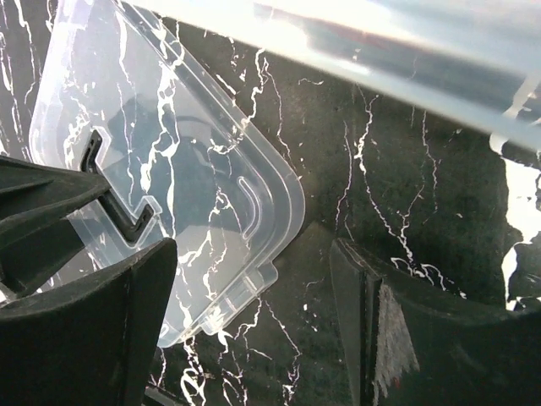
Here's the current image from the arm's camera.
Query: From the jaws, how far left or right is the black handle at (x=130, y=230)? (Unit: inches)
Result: Around 4.0 in left.
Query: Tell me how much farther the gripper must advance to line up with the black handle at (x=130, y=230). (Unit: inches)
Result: Around 2.8 in forward.
